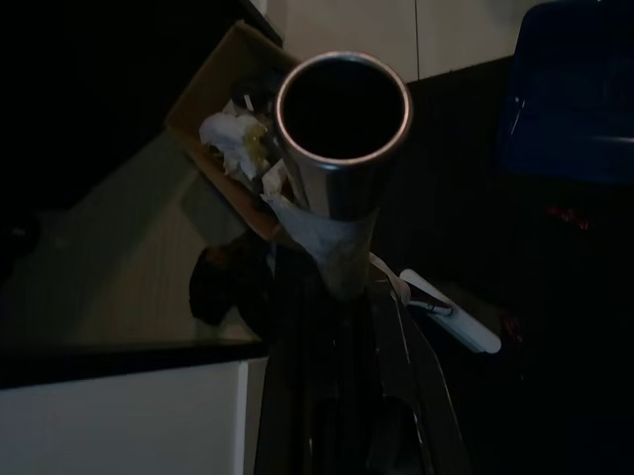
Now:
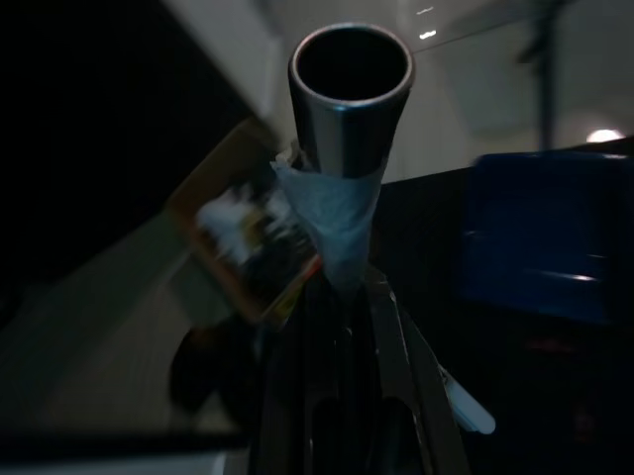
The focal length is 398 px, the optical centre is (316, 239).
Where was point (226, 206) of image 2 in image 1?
[229, 119]
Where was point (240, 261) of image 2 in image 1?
[248, 177]
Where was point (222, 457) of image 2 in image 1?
[245, 364]
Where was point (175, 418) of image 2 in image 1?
[200, 330]
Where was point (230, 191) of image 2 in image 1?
[231, 103]
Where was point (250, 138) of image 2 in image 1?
[248, 39]
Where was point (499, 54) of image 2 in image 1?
out of view
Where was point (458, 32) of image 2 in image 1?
out of view
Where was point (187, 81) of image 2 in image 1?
out of view
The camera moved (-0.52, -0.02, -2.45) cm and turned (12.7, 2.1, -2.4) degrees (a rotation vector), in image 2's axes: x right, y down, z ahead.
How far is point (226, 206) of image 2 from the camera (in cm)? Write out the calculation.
Same point in image 1: (229, 119)
Lens distortion: small
Without the rotation = (229, 119) rotated by (-12.7, -2.1, 2.4) degrees = (221, 206)
Disparity in x = 221 - 226 = -5 px, too small to triangulate
Estimated depth ≈ 80.1 cm
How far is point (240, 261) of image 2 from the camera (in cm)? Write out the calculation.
Same point in image 1: (248, 177)
Lens distortion: small
Without the rotation = (248, 177) rotated by (-12.7, -2.1, 2.4) degrees = (234, 263)
Disparity in x = 234 - 240 = -6 px, too small to triangulate
Estimated depth ≈ 78.3 cm
